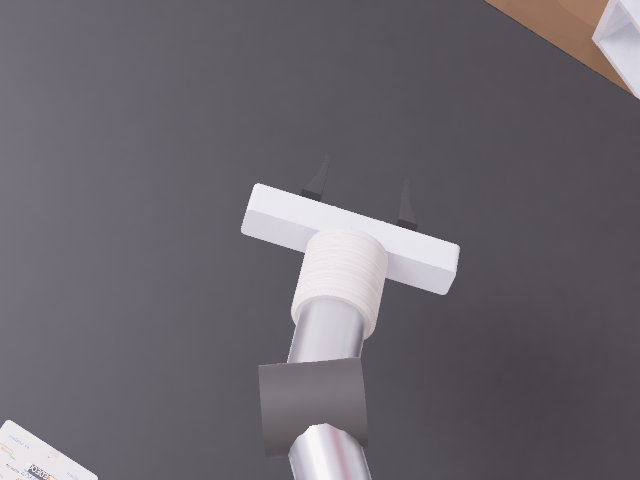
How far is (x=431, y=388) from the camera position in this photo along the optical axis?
3.878ft

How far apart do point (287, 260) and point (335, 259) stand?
245mm

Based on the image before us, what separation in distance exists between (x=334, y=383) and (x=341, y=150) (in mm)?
372

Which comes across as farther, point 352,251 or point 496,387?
point 496,387

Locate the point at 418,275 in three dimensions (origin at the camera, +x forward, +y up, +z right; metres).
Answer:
(1.011, -0.024, 0.066)

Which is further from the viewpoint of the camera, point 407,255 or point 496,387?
point 496,387

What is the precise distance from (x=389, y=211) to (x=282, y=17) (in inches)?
7.47

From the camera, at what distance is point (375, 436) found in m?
1.172

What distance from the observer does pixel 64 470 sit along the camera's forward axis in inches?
45.82

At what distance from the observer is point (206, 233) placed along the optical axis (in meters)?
1.214

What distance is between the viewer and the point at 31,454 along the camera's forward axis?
45.95 inches

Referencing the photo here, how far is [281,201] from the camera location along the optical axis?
1.005 m

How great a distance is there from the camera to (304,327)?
0.941 meters

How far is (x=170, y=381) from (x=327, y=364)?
30.2cm

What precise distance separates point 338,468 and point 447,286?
0.184m

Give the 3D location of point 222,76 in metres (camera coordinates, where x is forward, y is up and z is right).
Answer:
(1.249, 0.135, -0.081)

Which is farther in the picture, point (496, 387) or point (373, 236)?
point (496, 387)

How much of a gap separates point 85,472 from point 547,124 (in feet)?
1.522

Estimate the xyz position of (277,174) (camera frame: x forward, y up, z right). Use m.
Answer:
(1.227, 0.053, -0.034)

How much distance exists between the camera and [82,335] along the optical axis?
46.94 inches

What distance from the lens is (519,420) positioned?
117.6 cm
